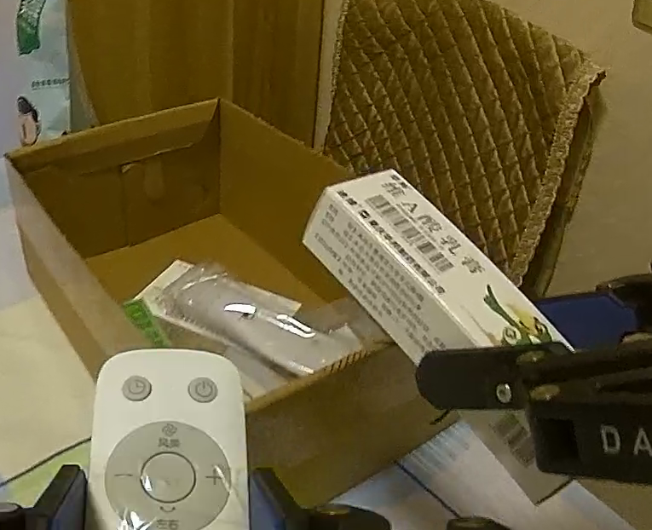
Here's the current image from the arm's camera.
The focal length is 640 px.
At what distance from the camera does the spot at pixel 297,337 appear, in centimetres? Approximately 44.5 cm.
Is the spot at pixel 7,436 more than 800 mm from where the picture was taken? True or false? false
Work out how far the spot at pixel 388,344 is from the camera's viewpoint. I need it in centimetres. About 32.2 cm.
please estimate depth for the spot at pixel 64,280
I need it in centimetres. Close to 40.7 cm.
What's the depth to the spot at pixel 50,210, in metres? The camera is 0.508 m from the spot at pixel 50,210.
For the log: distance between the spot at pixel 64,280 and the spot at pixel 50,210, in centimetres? They're about 13.0 cm apart.
